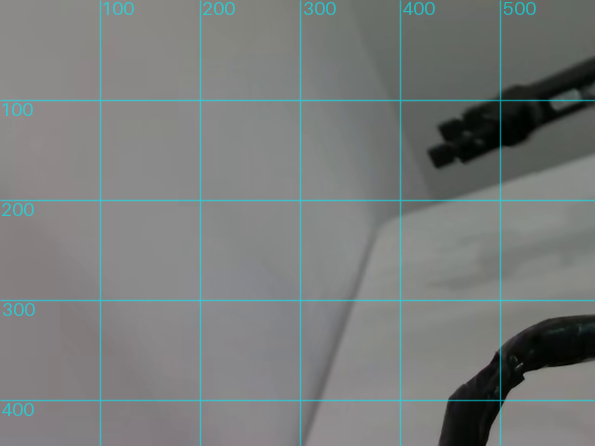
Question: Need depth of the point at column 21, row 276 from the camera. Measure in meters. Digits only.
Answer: 0.309

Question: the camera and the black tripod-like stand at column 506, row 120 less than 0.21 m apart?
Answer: No

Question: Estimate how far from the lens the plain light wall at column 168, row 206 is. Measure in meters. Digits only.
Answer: 0.433

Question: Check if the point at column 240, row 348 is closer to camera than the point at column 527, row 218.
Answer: Yes

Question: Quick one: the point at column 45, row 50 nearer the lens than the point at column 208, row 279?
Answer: Yes

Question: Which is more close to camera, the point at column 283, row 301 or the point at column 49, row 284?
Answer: point at column 49, row 284

